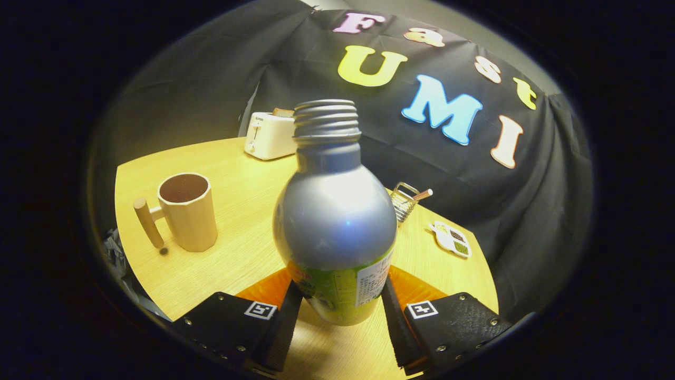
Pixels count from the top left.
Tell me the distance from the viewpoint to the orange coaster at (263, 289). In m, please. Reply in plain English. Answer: The distance between the camera and the orange coaster at (263, 289) comes out to 0.094 m.
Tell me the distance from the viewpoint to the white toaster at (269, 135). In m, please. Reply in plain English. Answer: The distance between the camera and the white toaster at (269, 135) comes out to 0.490 m.
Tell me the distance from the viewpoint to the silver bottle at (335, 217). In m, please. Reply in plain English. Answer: The distance between the camera and the silver bottle at (335, 217) comes out to 0.066 m.
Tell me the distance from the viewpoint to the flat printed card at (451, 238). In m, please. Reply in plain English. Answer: The distance between the camera and the flat printed card at (451, 238) comes out to 0.414 m.
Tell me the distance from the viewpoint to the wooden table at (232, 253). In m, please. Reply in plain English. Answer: The distance between the camera and the wooden table at (232, 253) comes out to 0.224 m.
